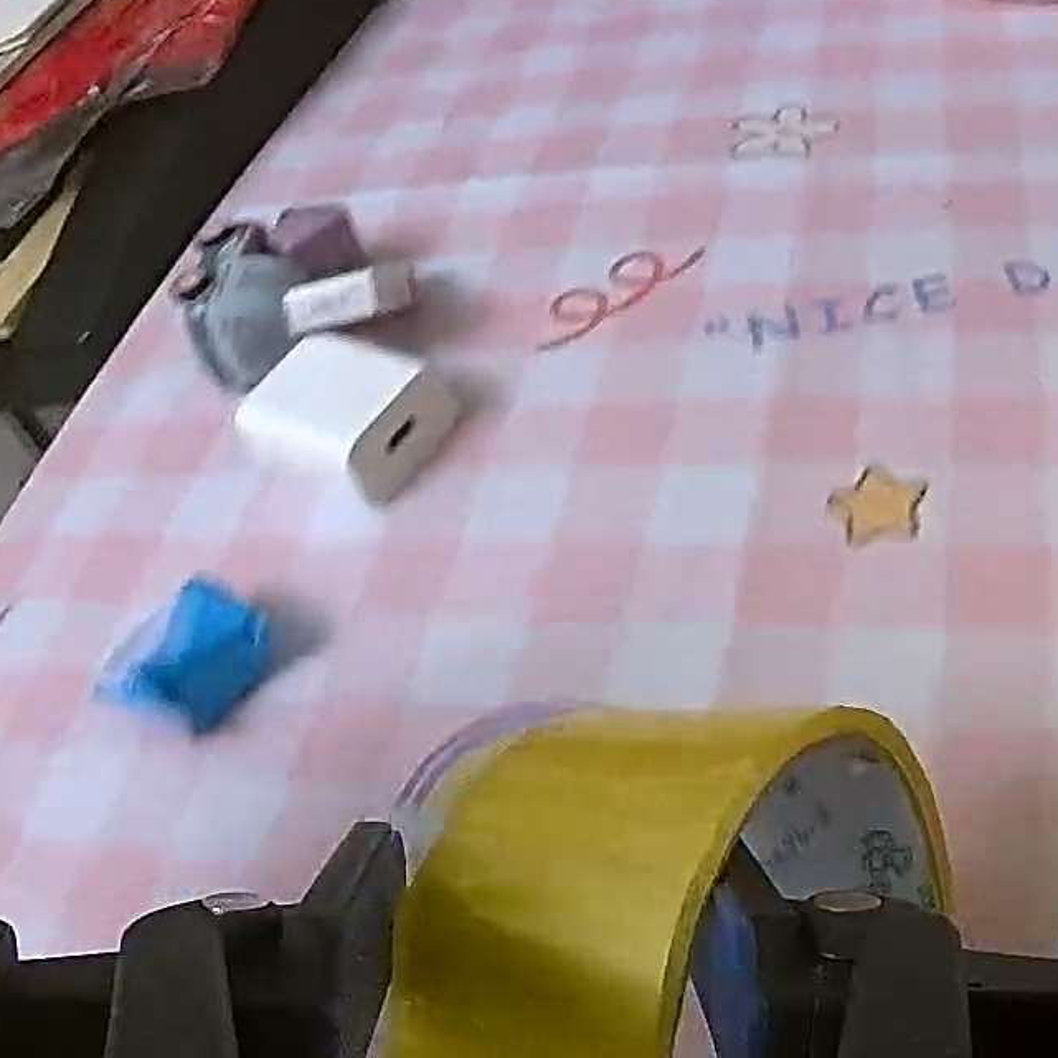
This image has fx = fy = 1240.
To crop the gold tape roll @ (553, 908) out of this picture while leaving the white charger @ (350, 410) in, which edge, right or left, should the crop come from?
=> right
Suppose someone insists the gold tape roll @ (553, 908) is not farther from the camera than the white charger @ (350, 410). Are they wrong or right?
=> right
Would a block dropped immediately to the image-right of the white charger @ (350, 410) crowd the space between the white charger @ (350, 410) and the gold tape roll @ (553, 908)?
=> yes
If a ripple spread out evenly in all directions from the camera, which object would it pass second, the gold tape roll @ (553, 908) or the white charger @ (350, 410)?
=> the white charger
